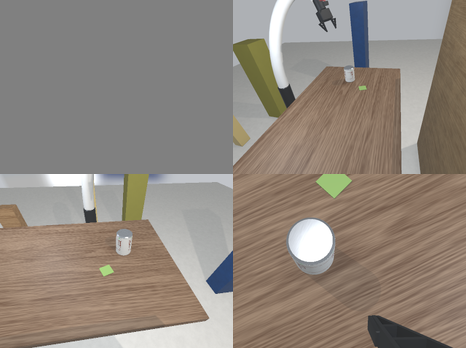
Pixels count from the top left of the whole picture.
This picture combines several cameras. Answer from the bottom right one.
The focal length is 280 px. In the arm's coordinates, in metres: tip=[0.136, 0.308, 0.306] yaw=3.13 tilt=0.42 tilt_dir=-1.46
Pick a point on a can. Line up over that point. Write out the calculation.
Can: pixel (311, 245)
Spot straight below the gripper: (318, 316)
Error right in the image ≈ -0.003 m
Error up in the image ≈ 0.107 m
Image right, in the arm's axes = (cos(yaw), sin(yaw)) = (cos(3.13), sin(3.13)) = (-1.000, 0.012)
Image up, in the arm's axes = (-sin(yaw), cos(yaw)) = (-0.012, -1.000)
Move = error right × image right + error up × image up = -0.003 × (-1.000, 0.012) + 0.107 × (-0.012, -1.000) = (0.002, -0.107) m
Target = tip + move = (0.136, 0.308) + (0.002, -0.107) = (0.138, 0.201) m
Length of the move = √(0.002² + (-0.107)²) = 0.107 m
Lined up already (within 0.02 m)? 0.107 ≥ 0.02, so no
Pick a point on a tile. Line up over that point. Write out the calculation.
Tile: pixel (333, 181)
Spot straight below the gripper: (318, 316)
Error right in the image ≈ 0.035 m
Error up in the image ≈ 0.261 m
Image right, in the arm's axes = (cos(yaw), sin(yaw)) = (cos(3.13), sin(3.13)) = (-1.000, 0.012)
Image up, in the arm's axes = (-sin(yaw), cos(yaw)) = (-0.012, -1.000)
Move = error right × image right + error up × image up = 0.035 × (-1.000, 0.012) + 0.261 × (-0.012, -1.000) = (-0.038, -0.261) m
Target = tip + move = (0.136, 0.308) + (-0.038, -0.261) = (0.098, 0.047) m
Length of the move = √((-0.038)² + (-0.261)²) = 0.264 m
Lined up already (within 0.02 m)? 0.264 ≥ 0.02, so no
